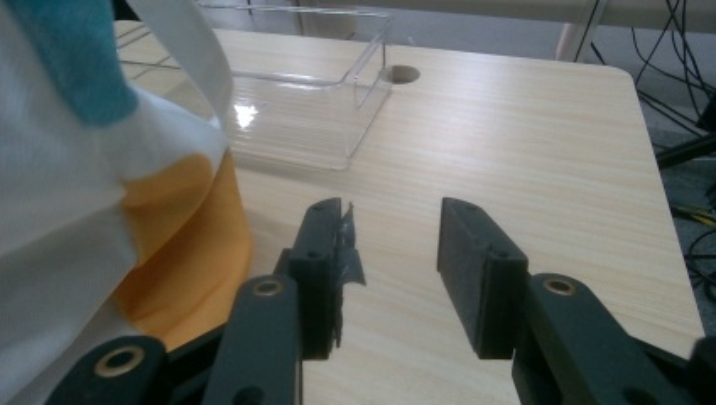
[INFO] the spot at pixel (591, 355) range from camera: 5.3 cm
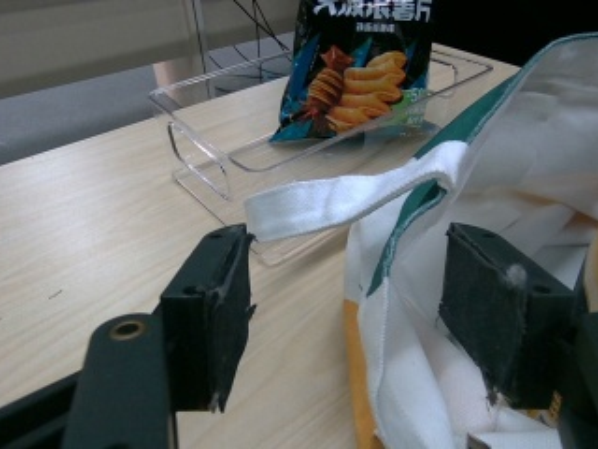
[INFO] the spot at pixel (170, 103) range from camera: 32.3 cm
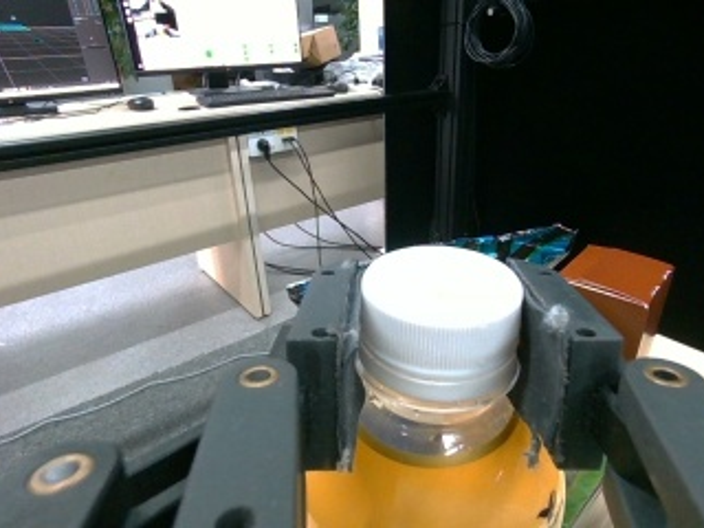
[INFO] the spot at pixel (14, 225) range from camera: 119.2 cm
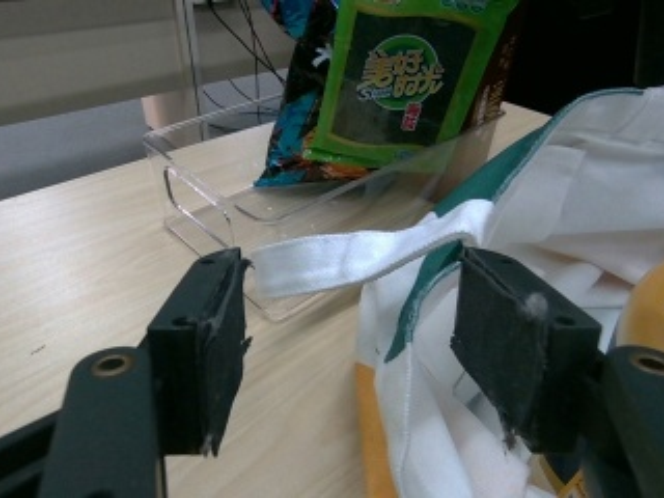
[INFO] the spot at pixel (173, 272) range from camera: 31.7 cm
